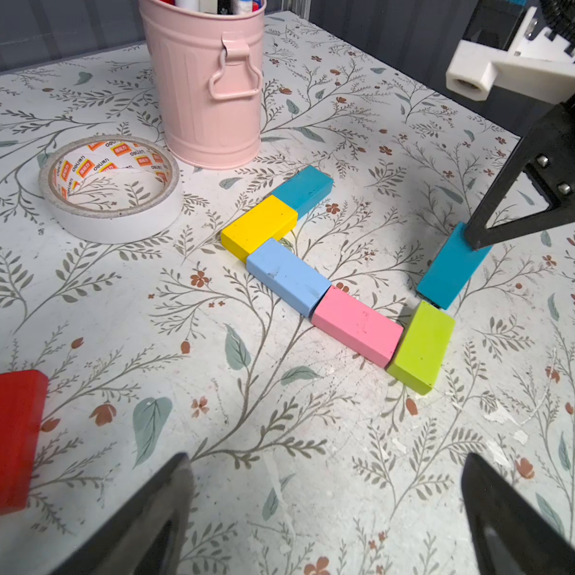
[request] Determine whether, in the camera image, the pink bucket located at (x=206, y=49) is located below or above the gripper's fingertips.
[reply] above
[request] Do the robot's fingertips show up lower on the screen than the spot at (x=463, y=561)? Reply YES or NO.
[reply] NO
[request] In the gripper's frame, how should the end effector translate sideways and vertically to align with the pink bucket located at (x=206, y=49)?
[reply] 3.3 inches left and 5.0 inches up
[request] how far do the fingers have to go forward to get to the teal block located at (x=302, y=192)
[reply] 9.2 inches
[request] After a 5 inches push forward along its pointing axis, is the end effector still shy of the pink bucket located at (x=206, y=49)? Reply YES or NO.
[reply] YES
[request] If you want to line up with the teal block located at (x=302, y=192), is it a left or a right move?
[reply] left
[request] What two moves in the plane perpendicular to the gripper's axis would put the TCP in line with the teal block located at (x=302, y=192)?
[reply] 0.8 inches left and 1.1 inches up
